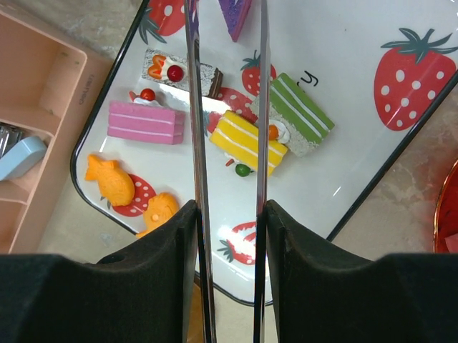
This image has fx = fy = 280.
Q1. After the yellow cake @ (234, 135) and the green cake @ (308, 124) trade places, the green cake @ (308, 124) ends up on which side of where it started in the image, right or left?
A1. Left

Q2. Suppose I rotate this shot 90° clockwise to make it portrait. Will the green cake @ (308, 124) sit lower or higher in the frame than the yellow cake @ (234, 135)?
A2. Lower

